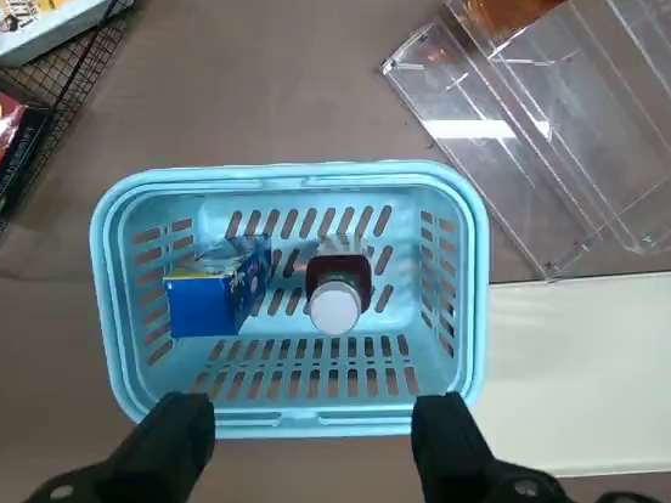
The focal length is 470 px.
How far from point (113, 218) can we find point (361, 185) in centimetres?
20.2

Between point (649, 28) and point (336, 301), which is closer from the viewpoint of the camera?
point (336, 301)

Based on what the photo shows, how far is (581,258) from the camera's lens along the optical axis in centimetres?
54.9

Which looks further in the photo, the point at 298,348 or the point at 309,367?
the point at 298,348

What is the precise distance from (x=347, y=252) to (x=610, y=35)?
1.234 ft

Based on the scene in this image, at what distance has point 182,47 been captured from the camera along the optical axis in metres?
0.522

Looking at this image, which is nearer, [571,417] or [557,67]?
[557,67]

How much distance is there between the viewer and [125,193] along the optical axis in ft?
1.230

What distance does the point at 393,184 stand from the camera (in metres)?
0.369

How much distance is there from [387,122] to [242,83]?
0.548ft

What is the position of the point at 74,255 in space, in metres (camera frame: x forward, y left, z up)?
(0.571, 0.315, -0.005)

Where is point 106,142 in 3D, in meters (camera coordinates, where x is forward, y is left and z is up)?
(0.544, 0.264, 0.125)

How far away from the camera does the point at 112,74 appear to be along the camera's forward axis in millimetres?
530

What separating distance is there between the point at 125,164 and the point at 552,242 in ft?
1.661

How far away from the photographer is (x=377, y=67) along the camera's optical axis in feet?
1.702

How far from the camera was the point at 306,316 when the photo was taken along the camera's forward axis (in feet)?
1.876

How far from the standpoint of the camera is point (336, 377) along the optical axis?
475 mm
